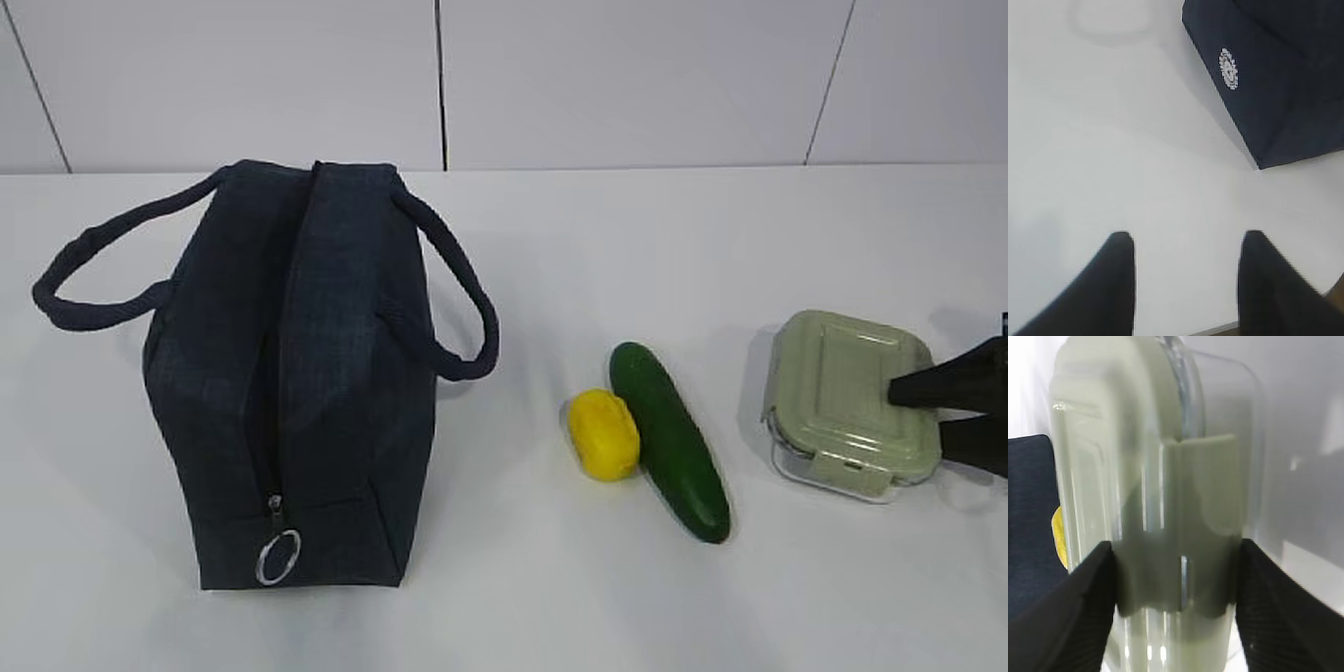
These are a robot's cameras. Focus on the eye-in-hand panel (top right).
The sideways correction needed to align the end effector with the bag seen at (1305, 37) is 0.077 m right.
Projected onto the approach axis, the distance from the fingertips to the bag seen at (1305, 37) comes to 0.206 m.
